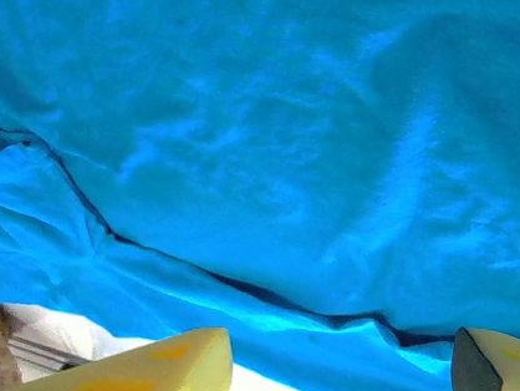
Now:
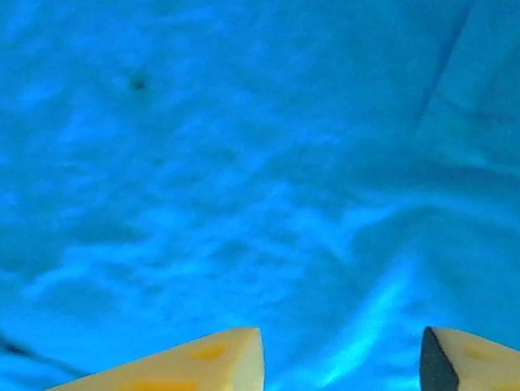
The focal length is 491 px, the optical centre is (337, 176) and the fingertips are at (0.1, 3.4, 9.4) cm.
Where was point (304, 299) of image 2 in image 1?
[338, 154]
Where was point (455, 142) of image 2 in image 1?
out of view
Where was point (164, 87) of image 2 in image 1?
out of view
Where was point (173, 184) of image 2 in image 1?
[199, 45]
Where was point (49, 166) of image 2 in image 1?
[104, 50]
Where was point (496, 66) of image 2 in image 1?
out of view
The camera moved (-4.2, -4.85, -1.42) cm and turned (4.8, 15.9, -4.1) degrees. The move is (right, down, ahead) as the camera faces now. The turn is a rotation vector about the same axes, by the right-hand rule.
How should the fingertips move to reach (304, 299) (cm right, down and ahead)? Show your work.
Match in image 1: (338, 154)
Lens distortion: small
Corrected for the turn = (338, 154) rotated by (-4.8, -15.9, 4.1) degrees = (198, 190)
Parallax in y = 190 - 299 = -109 px
Pixels from centre = 190 - 176 = 14 px
Depth = (focal length * move down - pixels from centre * move ahead) / parallax = (491 * (-4.85) - 14 * (-1.42)) / (-109) = (-2381.35 - (-19.88)) / (-109) = -2361.47 / (-109) = 21.7 cm
Right of the camera = (x - centre x) * depth / focal length = (304 - 337) * 21.7 / 491 = -1.5 cm
Down from the camera = (y - centre y) * depth / focal length = (299 - 176) * 21.7 / 491 = 5.4 cm
From the fingertips = (right, down, depth) - fingertips = (-1.5, 5.4, 21.7) - (0.1, 3.4, 9.4) = (-1.6, 2.0, 12.3) cm
If I closed now, would that point be between the fingertips? no
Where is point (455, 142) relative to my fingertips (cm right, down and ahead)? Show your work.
Match in image 1: out of view, so can't triangulate
Depth by eye: about 16.5 cm
Right of the camera = (x - centre x) * depth / focal length = (455 - 337) * 16.5 / 491 = 4.0 cm
Down from the camera = (y - centre y) * depth / focal length = (142 - 176) * 16.5 / 491 = -1.1 cm
From the fingertips = (right, down, depth) - fingertips = (4.0, -1.1, 16.5) - (0.1, 3.4, 9.4) = (3.9, -4.5, 7.1) cm
If I closed now, would that point be between the fingertips? no
